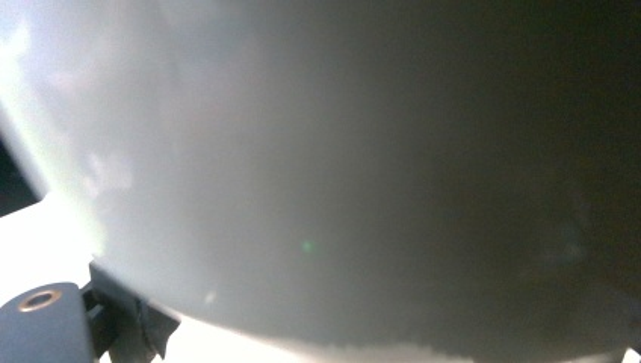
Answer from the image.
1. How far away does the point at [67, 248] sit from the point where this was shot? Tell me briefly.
The point at [67, 248] appears at a camera distance of 365 millimeters.
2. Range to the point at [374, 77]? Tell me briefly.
From the lens, the point at [374, 77] is about 52 millimeters away.
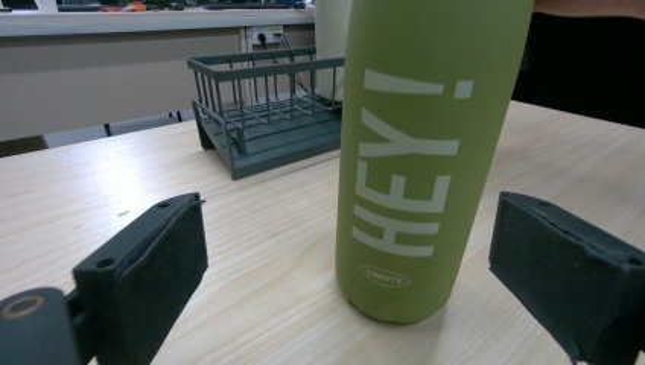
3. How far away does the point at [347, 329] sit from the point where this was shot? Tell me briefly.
The point at [347, 329] appears at a camera distance of 177 millimeters.
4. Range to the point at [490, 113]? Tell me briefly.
From the lens, the point at [490, 113] is about 120 millimeters away.
